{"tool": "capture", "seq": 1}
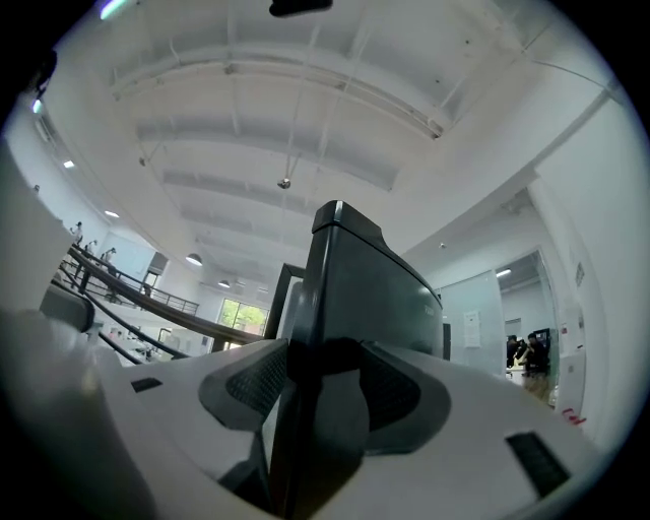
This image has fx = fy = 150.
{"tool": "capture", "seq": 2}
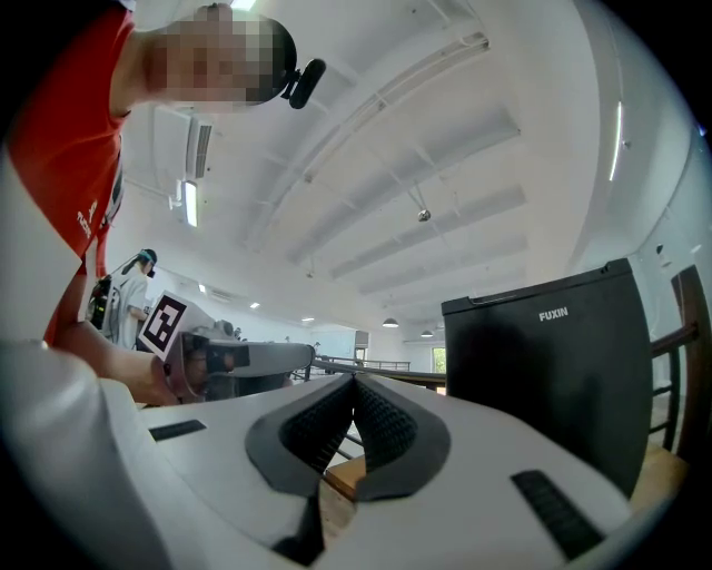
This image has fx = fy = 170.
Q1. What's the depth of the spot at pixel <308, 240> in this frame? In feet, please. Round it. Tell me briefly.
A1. 13 feet, roughly.

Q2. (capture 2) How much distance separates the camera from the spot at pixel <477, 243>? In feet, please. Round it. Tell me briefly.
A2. 11 feet from the camera.

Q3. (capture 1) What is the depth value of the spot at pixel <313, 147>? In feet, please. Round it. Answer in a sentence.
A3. The camera is 7 feet from the spot at pixel <313, 147>.

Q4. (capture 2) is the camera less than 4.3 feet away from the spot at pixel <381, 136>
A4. No

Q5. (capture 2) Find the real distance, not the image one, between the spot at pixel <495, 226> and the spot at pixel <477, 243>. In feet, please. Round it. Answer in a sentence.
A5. I'd say 2 feet.

